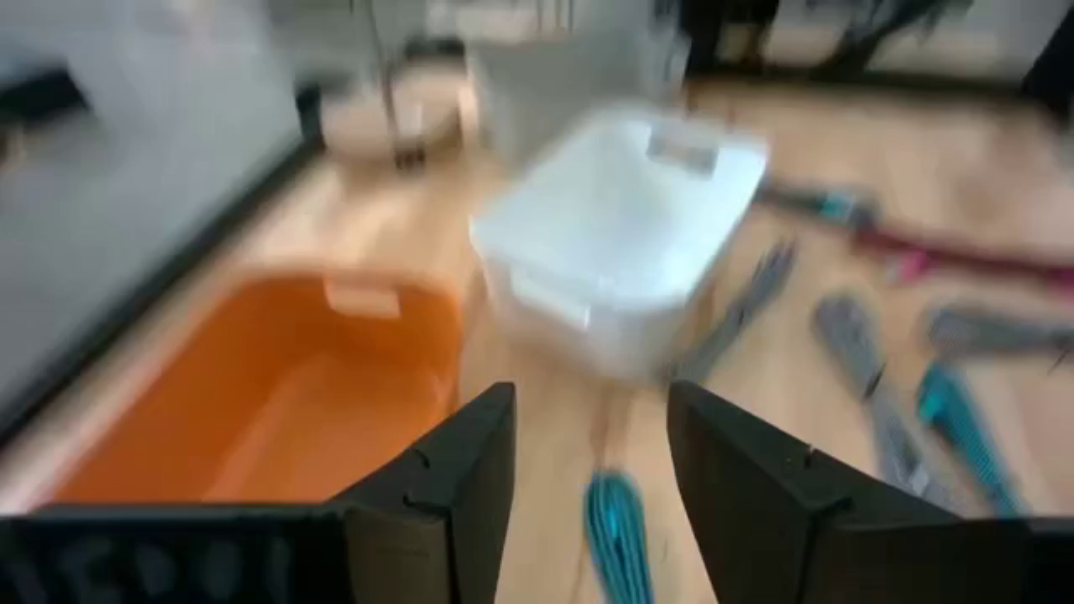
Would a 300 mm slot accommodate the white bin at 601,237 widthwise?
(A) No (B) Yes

B

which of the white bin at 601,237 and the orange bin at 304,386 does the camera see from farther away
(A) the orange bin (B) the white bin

B

